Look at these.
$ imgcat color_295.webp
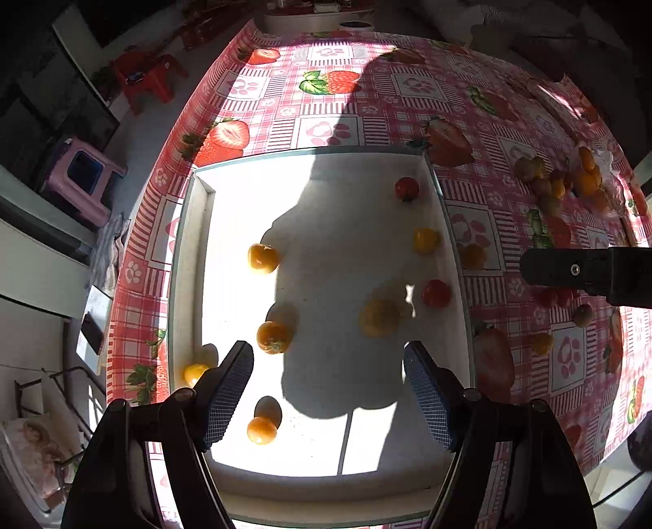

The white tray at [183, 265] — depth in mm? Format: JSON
{"result_mm": 185}
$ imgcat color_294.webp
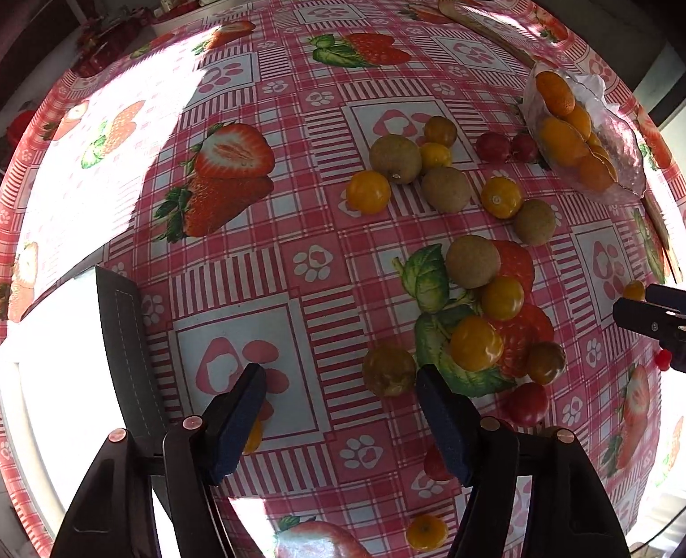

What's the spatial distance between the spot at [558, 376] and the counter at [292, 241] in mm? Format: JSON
{"result_mm": 153}
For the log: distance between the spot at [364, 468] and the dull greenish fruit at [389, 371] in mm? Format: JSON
{"result_mm": 52}
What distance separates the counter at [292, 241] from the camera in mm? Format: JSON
{"result_mm": 136}
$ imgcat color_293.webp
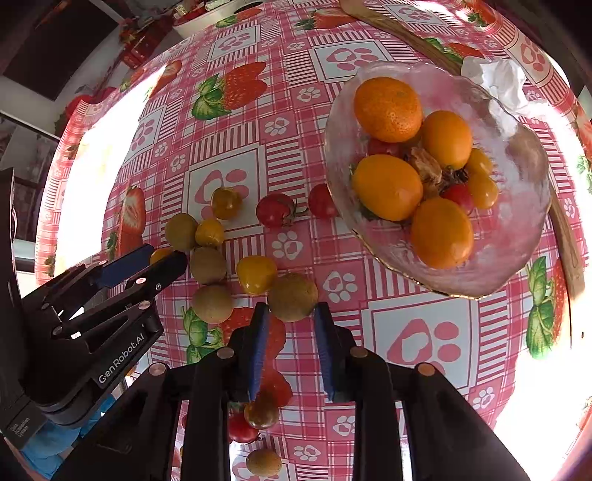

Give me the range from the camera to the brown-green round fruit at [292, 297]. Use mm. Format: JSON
{"result_mm": 113}
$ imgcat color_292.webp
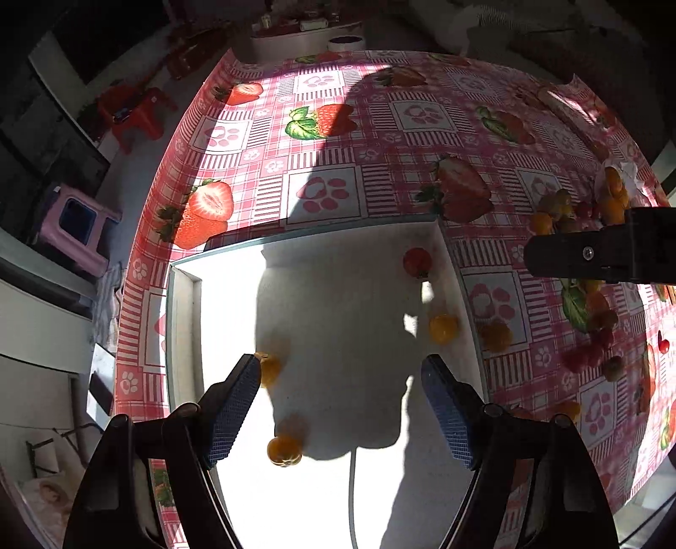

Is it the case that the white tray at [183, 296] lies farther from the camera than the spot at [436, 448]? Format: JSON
{"result": true}
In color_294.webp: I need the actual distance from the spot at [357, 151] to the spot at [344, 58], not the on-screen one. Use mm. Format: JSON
{"result_mm": 119}
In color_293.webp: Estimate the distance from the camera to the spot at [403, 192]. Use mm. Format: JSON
{"result_mm": 94}
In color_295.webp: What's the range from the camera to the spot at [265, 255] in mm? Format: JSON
{"result_mm": 177}
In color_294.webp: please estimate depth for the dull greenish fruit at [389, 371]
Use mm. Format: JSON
{"result_mm": 106}
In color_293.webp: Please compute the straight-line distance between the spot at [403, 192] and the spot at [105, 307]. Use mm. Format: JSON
{"result_mm": 159}
